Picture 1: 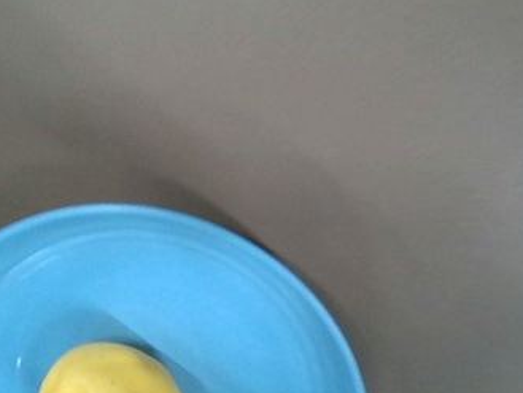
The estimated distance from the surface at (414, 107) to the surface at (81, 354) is 6.4 inches.
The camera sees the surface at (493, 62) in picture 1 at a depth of 9.3 inches.
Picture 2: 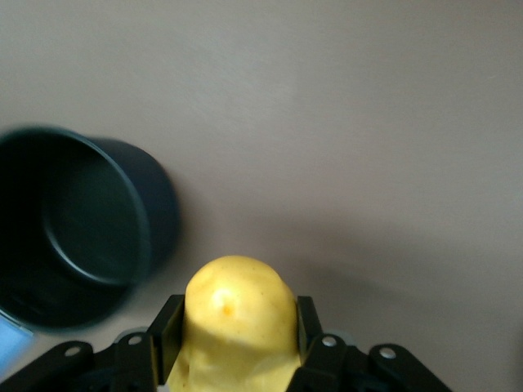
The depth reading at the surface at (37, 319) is 10.6 inches.
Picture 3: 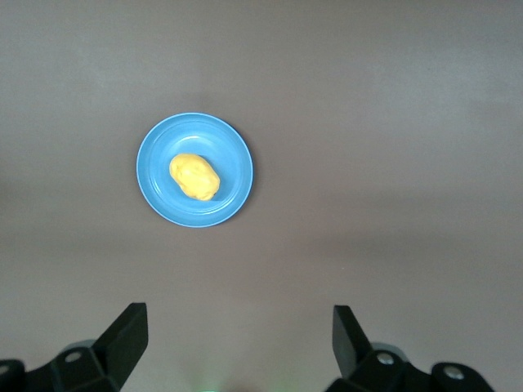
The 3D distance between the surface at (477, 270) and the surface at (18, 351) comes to 36.3 inches.
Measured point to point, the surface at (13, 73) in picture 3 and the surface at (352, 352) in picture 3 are 26.1 inches apart.
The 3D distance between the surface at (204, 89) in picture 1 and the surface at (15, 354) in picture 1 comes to 5.5 inches.
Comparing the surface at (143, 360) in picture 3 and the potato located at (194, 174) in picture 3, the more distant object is the surface at (143, 360) in picture 3.
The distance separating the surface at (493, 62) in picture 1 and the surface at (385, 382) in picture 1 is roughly 5.5 inches.
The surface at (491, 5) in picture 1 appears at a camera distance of 9.2 inches.
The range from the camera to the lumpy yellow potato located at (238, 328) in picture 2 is 5.0 inches.
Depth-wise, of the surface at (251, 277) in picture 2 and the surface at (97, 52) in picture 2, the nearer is the surface at (251, 277) in picture 2.
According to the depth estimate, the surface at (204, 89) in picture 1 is 9.6 inches from the camera.
